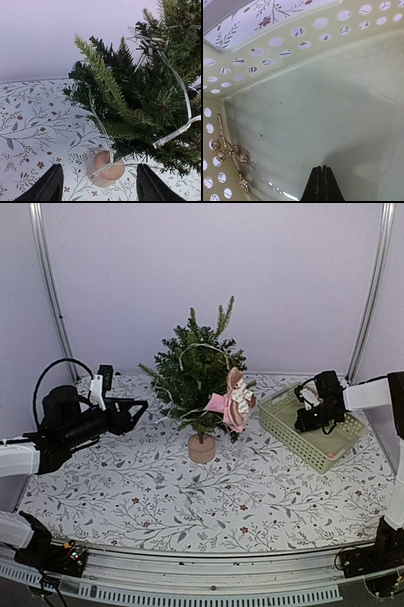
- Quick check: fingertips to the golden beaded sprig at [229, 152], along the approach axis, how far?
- Around 0.6 inches
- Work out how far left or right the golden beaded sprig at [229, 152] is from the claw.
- 3.3 inches to the left
